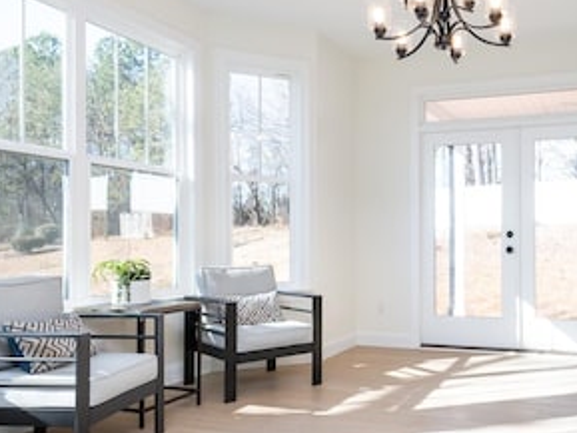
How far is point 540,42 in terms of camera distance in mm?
5171

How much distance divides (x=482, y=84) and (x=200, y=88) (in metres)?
2.44

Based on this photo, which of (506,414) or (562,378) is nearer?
(506,414)

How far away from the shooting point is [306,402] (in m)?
3.98

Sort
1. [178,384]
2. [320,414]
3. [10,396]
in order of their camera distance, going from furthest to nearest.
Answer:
1. [178,384]
2. [320,414]
3. [10,396]

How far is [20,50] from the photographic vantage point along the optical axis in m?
3.82

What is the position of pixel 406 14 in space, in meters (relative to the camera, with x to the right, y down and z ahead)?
(0.96, -1.62, 4.89)

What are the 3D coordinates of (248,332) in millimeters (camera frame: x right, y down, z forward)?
(-240, 783, 4228)

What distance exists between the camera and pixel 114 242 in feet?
14.2

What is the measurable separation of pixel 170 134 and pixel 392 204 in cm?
216

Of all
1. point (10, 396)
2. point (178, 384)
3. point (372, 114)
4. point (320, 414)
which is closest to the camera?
point (10, 396)

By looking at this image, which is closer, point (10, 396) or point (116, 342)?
point (10, 396)

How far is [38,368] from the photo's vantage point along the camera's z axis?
3.09 m

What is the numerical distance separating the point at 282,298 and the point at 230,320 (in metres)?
1.14

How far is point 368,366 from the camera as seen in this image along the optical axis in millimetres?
4954

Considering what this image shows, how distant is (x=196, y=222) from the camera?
4917mm

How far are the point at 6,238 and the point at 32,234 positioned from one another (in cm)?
16

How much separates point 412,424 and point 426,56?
3.59 metres

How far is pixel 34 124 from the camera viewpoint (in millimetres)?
3883

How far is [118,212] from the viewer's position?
4.40m

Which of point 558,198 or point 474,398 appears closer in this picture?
point 474,398

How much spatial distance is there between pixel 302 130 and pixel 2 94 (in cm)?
232

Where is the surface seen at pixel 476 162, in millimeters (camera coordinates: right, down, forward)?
(1748, -504, 5481)
